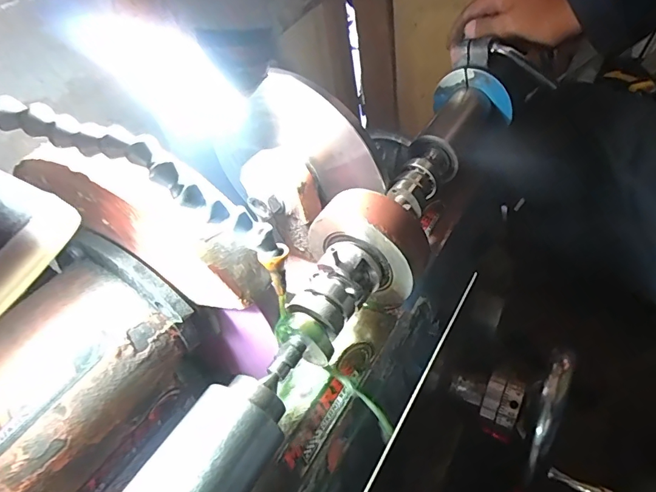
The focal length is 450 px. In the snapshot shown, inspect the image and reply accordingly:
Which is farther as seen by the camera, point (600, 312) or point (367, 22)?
point (367, 22)

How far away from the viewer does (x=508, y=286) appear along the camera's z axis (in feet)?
2.570

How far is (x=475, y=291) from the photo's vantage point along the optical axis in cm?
80.3

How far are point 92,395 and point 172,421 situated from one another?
0.250 feet

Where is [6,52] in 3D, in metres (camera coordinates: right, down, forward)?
(-0.291, -0.177, 0.439)

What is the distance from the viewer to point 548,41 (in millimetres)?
428

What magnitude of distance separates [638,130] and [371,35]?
1019 millimetres

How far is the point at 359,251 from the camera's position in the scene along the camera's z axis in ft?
0.950

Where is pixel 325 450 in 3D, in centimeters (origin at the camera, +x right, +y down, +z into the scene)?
(-0.1, 12.0, 26.2)

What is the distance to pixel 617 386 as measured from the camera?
0.725 meters

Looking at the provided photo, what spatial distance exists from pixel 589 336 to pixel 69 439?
2.453 ft

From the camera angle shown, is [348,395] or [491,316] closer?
[348,395]

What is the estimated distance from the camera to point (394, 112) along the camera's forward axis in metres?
1.489

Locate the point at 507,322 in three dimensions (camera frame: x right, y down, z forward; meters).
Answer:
(0.325, 0.139, 0.777)

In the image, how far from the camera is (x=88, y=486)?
271mm

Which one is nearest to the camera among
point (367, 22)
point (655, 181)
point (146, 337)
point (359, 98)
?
point (146, 337)

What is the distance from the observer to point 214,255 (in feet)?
0.768

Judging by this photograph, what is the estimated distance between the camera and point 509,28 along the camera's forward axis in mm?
430

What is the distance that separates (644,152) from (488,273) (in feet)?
1.185

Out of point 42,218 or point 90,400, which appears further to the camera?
point 90,400

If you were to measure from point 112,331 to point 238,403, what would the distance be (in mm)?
86

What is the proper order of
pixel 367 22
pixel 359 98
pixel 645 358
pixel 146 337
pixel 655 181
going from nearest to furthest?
pixel 146 337 < pixel 655 181 < pixel 645 358 < pixel 367 22 < pixel 359 98

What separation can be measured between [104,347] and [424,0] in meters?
1.221
